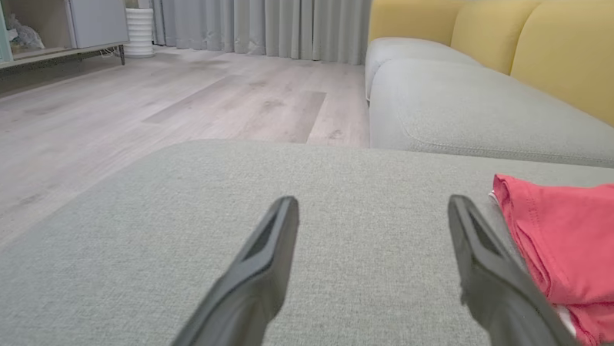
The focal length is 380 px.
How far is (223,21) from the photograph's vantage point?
375.6 centimetres

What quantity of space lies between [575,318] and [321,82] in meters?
2.680

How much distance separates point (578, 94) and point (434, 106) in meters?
0.586

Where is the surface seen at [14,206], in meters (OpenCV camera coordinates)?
(-0.765, 0.088, 1.099)

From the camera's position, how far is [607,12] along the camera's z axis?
0.937m

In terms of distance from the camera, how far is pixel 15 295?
0.264 m

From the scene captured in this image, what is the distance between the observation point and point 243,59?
3.534m

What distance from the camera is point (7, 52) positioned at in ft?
6.473

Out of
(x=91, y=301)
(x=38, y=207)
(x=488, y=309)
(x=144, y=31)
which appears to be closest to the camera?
(x=488, y=309)

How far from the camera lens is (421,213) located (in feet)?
1.097

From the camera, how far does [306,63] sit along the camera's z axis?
3.567 m

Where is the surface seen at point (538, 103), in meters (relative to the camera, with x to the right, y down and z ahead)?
(0.598, -0.183, 0.893)

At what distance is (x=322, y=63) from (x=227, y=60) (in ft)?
2.810

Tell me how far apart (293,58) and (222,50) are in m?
0.692

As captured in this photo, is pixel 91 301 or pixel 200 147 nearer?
pixel 91 301

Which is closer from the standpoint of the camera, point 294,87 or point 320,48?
point 294,87

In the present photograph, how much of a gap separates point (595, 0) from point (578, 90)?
30.4 centimetres

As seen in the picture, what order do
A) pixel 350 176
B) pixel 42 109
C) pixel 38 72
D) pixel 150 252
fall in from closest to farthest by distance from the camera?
pixel 150 252 < pixel 350 176 < pixel 42 109 < pixel 38 72

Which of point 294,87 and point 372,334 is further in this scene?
point 294,87

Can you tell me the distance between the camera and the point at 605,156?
0.630 meters

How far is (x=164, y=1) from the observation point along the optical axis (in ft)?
12.288

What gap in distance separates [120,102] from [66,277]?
1.971 metres

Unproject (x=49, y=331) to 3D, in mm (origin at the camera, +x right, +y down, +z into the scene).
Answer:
(-147, 91, 235)
